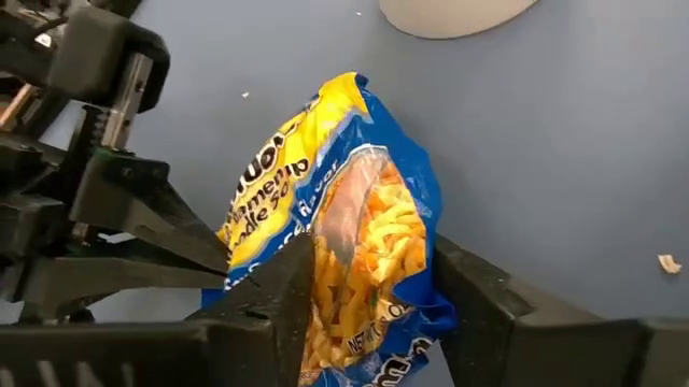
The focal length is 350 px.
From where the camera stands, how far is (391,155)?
0.10 metres

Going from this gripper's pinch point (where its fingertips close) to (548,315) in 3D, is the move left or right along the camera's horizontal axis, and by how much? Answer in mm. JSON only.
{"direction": "right", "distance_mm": 25}

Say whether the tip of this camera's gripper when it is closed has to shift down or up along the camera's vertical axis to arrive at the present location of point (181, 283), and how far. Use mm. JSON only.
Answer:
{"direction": "down", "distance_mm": 23}

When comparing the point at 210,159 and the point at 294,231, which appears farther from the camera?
the point at 210,159

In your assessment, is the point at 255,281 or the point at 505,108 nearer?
the point at 255,281

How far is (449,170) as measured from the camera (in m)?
0.15

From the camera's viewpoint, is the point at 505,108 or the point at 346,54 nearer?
the point at 505,108

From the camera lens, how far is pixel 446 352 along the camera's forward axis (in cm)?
8.8

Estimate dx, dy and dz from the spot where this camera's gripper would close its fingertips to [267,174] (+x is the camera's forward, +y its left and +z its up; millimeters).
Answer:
(27, 39, 26)

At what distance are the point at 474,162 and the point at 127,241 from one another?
0.520 ft

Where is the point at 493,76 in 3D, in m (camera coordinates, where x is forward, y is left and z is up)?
(0.155, -0.068, 0.051)

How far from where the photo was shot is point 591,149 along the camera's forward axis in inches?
4.98

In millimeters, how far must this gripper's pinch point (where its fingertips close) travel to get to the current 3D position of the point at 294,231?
28

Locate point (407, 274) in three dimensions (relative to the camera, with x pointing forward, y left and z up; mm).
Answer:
(88, -17, -21)

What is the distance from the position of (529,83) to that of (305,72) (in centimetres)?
12.6

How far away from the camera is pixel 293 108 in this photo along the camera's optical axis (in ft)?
0.69

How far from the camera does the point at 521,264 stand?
0.12 meters

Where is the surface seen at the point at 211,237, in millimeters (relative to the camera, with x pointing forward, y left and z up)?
(162, 60, -20)

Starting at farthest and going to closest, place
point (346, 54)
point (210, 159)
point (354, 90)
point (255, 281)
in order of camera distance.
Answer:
point (210, 159) > point (346, 54) > point (354, 90) > point (255, 281)

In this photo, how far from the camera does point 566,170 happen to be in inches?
5.06

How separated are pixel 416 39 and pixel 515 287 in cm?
15.1

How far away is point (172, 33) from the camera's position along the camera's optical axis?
33.0 cm

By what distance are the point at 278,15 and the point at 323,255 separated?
8.44 inches

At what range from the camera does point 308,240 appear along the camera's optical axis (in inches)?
3.88

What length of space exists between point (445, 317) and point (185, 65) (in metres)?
0.30

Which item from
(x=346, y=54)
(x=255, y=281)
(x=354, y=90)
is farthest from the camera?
(x=346, y=54)

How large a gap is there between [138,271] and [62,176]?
51 millimetres
